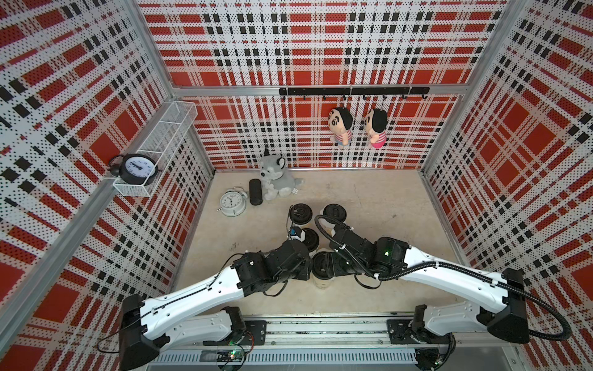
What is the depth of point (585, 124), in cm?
54.7
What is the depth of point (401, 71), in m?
0.88
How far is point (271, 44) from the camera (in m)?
0.80
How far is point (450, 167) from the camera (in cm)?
107.5
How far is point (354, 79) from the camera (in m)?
0.90
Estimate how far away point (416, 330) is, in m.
0.66
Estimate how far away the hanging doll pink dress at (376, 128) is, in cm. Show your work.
Actual size ~ 16.7 cm
Edge pixels: (376, 108), (376, 147)
Size in pixels = 147 - 108 = 39 px
Focal length ~ 230 px
Depth = focal length * actual size / size in pixels = 230 * 16.7 / 39 = 98.5 cm
